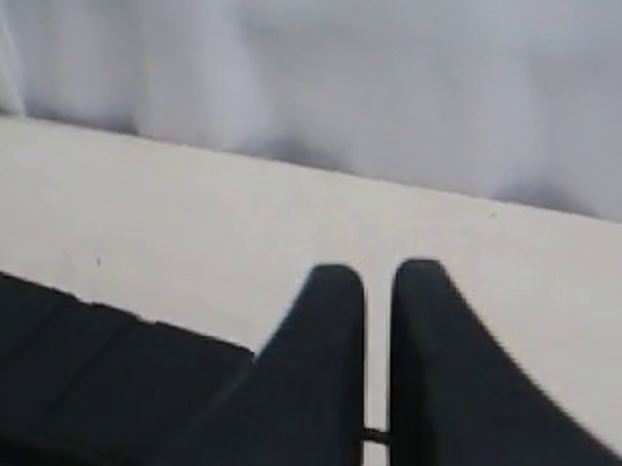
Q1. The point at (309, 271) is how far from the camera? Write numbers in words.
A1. Sixty-five centimetres

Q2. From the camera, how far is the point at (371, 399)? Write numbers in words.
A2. Eleven centimetres

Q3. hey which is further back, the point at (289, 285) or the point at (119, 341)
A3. The point at (289, 285)

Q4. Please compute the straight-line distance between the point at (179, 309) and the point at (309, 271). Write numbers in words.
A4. Nine centimetres

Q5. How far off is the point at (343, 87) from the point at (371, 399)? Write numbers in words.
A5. Sixty-one centimetres

